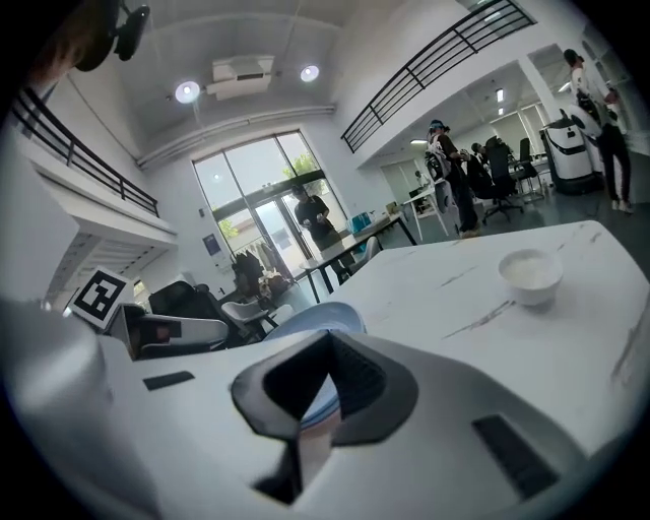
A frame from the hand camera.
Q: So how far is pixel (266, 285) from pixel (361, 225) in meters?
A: 2.65 meters
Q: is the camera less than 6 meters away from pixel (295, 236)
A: yes
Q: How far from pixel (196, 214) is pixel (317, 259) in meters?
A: 3.54 meters
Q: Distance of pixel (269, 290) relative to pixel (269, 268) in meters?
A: 0.52 meters
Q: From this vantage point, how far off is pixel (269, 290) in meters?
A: 3.38 meters
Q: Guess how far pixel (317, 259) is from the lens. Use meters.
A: 1.47 meters
